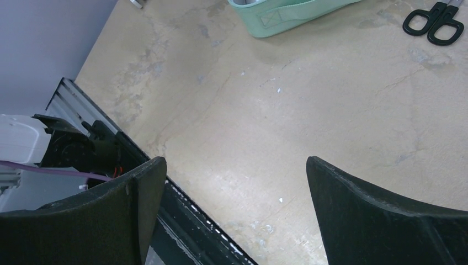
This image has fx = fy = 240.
- find the forward offset of the scissors at <441, 15> from the fingertips along the gripper's axis
- 22.0 centimetres
- Sideways, where's the scissors at <441, 15> compared to the fingertips?
- right 25.3 centimetres
